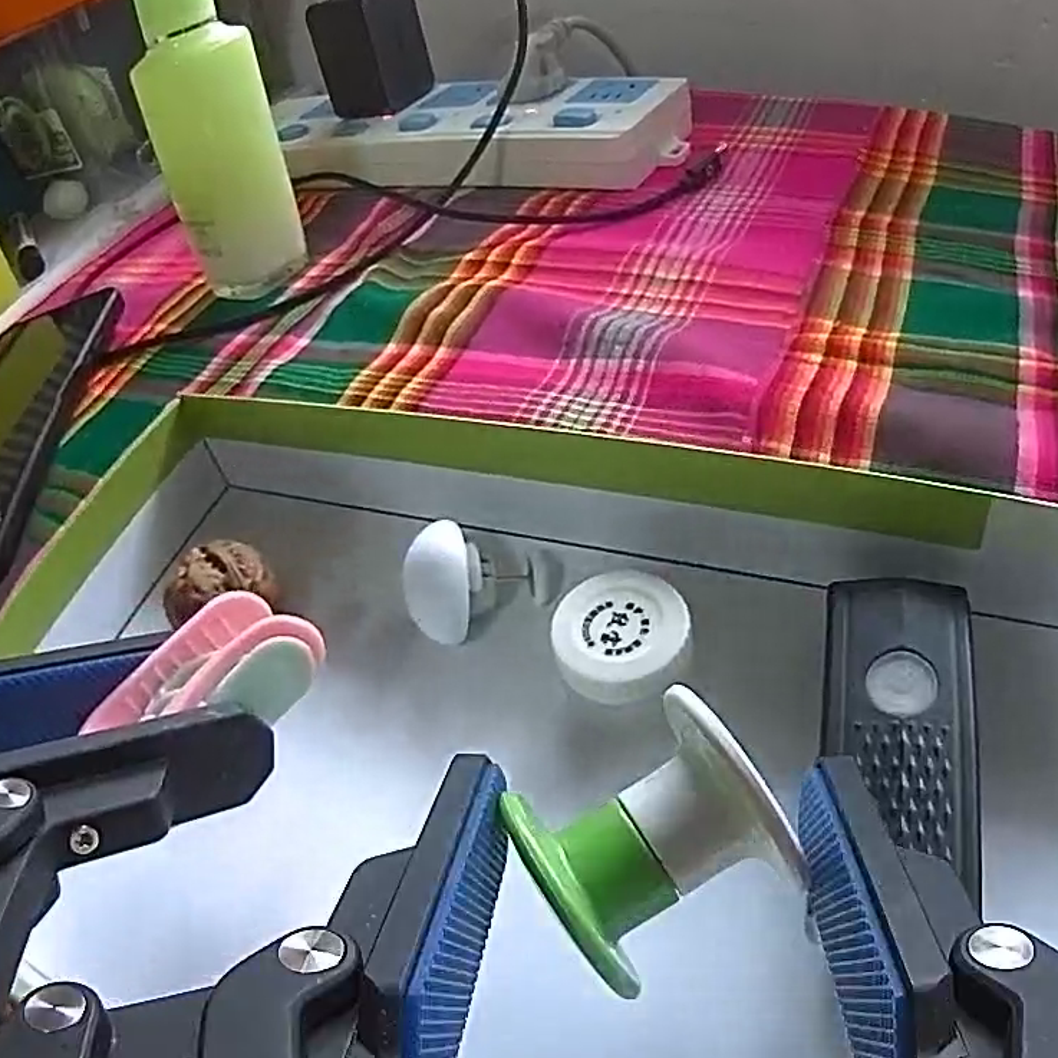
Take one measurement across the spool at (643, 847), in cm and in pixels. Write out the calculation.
True span ≈ 3.0 cm
Edge pixels: (552, 906), (759, 773)
Span in the image = √((759 - 552)² + (906 - 773)²) = 246 px
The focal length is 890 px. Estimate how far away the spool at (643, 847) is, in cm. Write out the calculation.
Depth = focal length × true span / span in the image = 890 × 3.0 / 246 = 10.9 cm
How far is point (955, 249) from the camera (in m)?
0.283
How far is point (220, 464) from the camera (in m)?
0.229
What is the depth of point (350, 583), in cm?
20.6
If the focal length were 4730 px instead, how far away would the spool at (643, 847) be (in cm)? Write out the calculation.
Depth = focal length × true span / span in the image = 4730 × 3.0 / 246 = 57.7 cm
